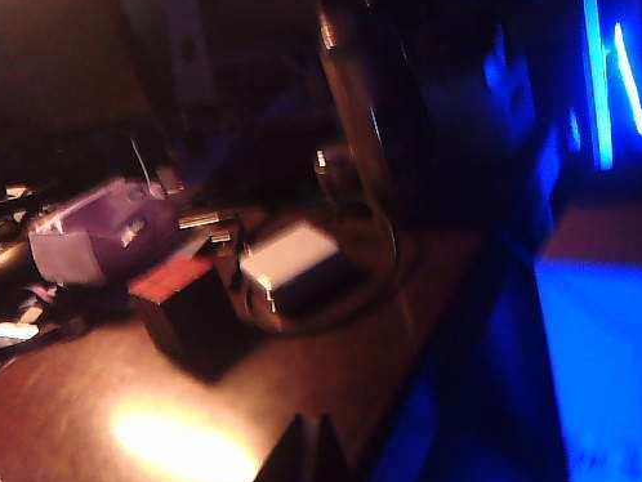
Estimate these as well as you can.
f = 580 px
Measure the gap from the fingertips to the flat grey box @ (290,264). 44.6 centimeters
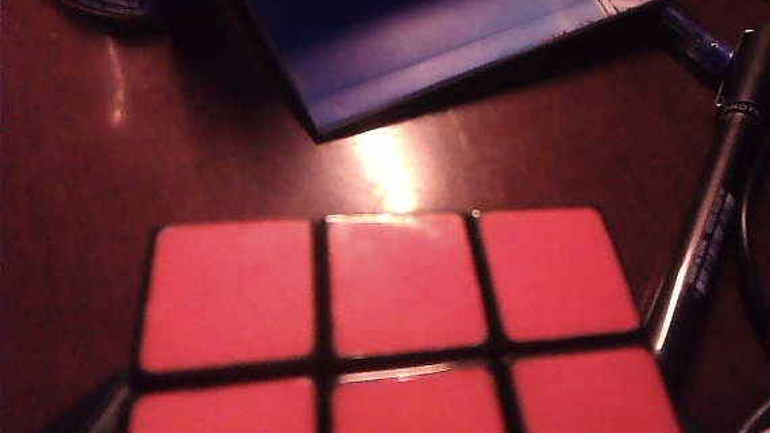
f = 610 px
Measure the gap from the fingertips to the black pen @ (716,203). 10.6 centimeters
